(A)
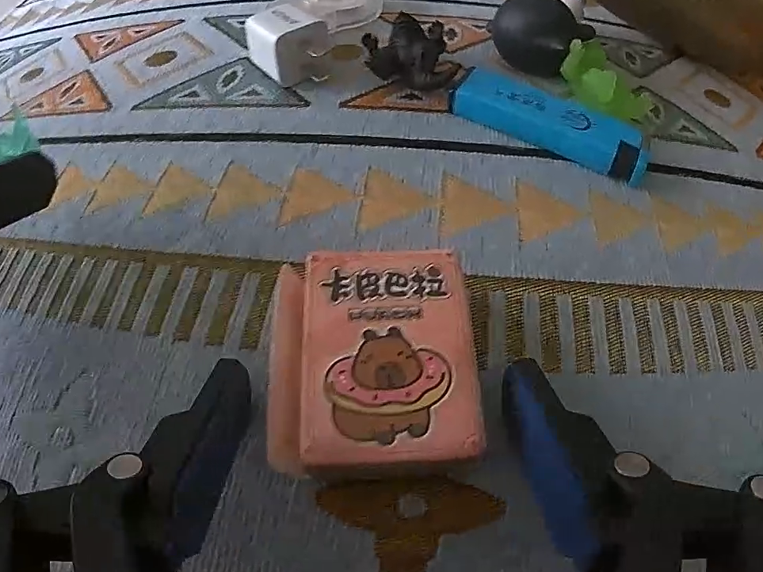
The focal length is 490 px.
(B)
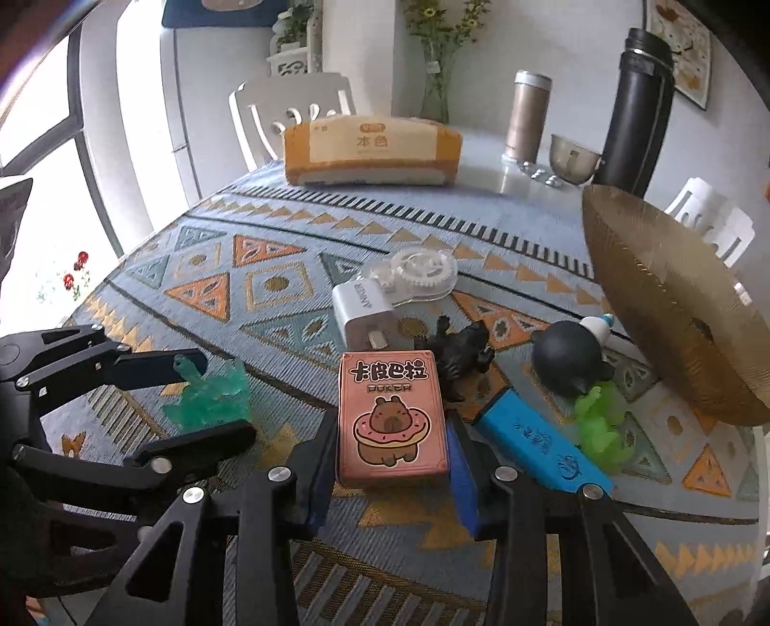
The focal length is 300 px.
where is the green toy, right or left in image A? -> Right.
